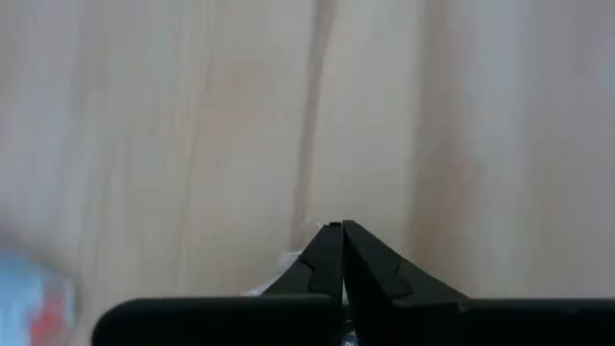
| the surface at column 45, row 121 distance from lens (millimeters) | 137 |
| camera-to-surface at column 263, row 71 distance (millimeters) | 132 |
| the surface at column 251, row 76 behind the surface at column 392, row 269 (depth) (millimeters) | 63 |
